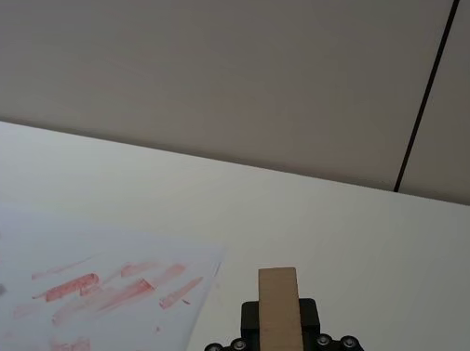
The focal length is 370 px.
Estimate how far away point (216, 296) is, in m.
0.309
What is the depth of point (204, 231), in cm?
35.4
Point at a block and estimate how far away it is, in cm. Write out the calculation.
Position in the image: (279, 325)
Opposite edges: (259, 327), (302, 325)
Size in pixels = sqrt((302 - 259)**2 + (327 - 325)**2) = 43 px
Physical size ~ 1.7 cm
Depth = focal length * physical size / size in pixels = 370 * 1.7 / 43 = 14.6 cm
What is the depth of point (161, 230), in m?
0.354
